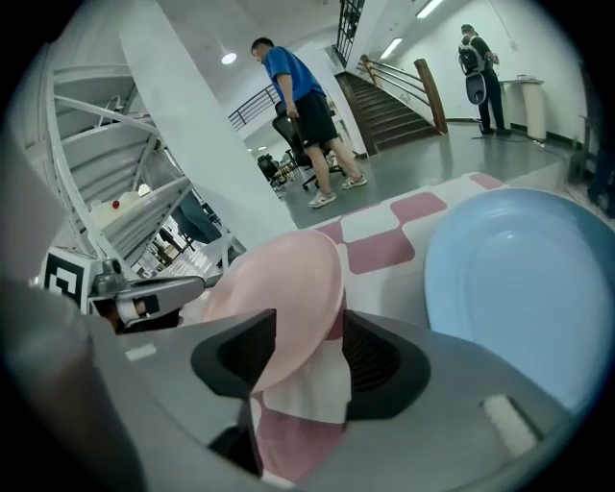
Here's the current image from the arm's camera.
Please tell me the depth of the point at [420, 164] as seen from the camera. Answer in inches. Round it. 44 inches.
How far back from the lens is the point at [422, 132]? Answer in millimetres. 1680 millimetres.
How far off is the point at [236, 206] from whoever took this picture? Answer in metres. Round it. 0.60 metres.
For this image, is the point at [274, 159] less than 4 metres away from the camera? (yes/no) No.
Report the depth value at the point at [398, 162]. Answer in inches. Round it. 54 inches.
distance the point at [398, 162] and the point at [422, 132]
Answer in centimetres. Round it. 129 centimetres.
